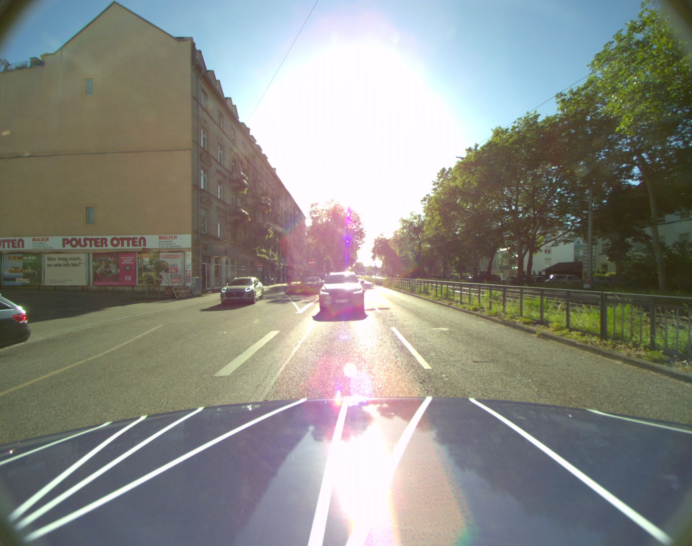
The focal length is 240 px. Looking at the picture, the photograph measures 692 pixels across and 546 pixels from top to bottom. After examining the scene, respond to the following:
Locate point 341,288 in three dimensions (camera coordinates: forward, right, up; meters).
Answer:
(10.21, -0.25, -0.52)

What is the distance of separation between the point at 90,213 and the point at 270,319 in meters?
20.7

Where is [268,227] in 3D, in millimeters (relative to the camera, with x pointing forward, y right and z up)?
(32398, -10493, 6461)

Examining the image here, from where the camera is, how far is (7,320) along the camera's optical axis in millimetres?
5286

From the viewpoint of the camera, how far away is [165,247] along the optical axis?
18.3 m

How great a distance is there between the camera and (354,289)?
10.4 m

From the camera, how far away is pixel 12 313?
5.41 metres

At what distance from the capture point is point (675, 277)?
56.3 feet

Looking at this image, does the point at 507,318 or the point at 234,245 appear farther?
the point at 234,245

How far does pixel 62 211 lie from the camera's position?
62.9 feet

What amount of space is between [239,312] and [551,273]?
201ft

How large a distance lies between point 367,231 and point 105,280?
50.0 meters

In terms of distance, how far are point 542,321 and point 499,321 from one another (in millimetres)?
1137

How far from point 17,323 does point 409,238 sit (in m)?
68.4

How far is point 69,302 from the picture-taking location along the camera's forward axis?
1404cm

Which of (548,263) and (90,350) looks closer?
(90,350)

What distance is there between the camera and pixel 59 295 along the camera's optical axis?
56.4 ft

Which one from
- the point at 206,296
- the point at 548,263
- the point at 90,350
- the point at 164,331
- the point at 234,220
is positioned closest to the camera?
the point at 90,350

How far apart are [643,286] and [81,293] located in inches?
1696

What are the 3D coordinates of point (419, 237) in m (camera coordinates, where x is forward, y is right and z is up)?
(66.86, 19.78, 10.53)

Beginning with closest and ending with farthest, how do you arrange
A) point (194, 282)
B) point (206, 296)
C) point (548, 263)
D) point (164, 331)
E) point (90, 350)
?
1. point (90, 350)
2. point (164, 331)
3. point (194, 282)
4. point (206, 296)
5. point (548, 263)

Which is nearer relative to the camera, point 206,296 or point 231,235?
point 206,296

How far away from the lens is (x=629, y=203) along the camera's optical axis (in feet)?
77.0
